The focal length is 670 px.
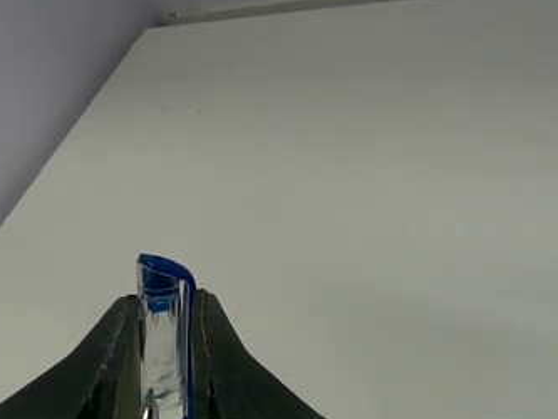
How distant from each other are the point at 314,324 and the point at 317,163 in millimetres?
146

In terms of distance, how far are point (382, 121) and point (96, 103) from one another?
1.235 ft

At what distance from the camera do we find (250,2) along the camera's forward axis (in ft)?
2.51

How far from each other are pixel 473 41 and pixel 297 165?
0.16 metres

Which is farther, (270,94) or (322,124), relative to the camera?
(270,94)

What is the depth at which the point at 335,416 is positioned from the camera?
1.243 ft

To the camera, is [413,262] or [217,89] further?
[217,89]

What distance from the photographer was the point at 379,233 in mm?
451

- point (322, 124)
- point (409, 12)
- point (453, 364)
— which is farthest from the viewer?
point (409, 12)

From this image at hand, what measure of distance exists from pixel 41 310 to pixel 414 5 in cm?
42.0

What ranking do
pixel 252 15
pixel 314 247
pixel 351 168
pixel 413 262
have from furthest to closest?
pixel 252 15 > pixel 351 168 > pixel 314 247 > pixel 413 262

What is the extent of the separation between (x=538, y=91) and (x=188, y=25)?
0.43 m

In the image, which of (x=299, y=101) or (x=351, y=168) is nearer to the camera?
(x=351, y=168)

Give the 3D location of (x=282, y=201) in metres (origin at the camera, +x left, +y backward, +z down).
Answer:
(-0.001, -0.513, -0.006)

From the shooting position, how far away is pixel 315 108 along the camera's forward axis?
567mm

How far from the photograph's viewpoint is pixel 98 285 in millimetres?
544

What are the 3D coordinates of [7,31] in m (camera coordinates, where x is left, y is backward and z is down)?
(0.292, -0.686, -0.193)

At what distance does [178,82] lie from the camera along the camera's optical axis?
0.70 metres

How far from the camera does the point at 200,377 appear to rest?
0.10m

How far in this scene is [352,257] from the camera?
44.8 centimetres

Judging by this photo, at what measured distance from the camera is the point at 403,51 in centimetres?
56.5

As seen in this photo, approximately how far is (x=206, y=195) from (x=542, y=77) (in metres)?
0.26

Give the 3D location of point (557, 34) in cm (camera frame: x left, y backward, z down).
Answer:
(-19.5, -50.0, -12.4)
